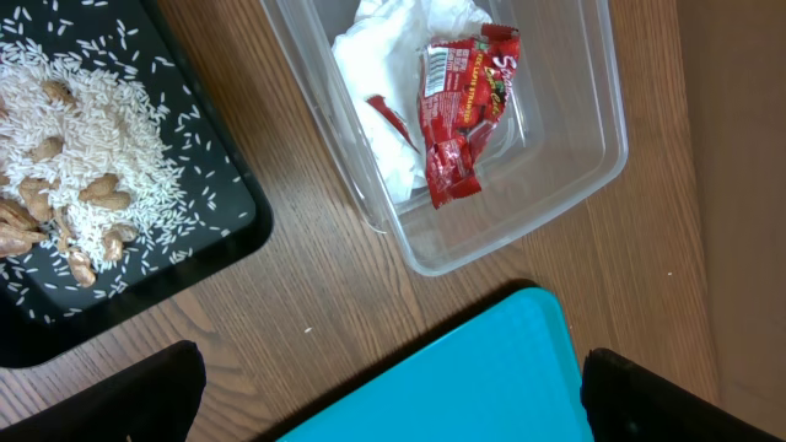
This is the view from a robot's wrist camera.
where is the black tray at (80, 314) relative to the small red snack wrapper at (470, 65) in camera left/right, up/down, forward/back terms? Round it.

left by 27 cm / down by 17 cm / forward by 1 cm

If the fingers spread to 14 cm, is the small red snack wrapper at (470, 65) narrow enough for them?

yes

